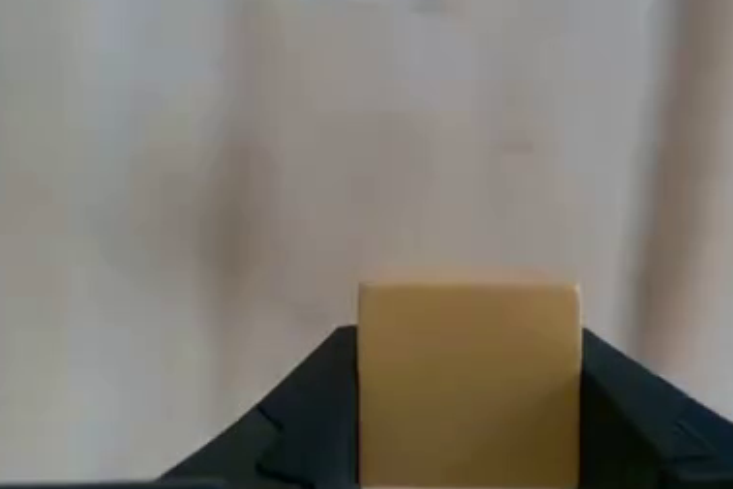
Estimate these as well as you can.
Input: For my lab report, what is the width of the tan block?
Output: Roughly 1.2 inches
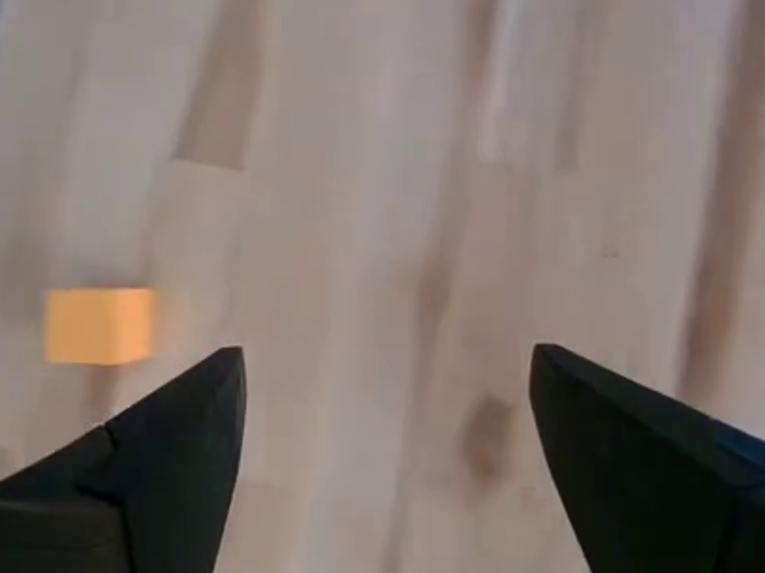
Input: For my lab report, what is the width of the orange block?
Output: Roughly 1.1 inches
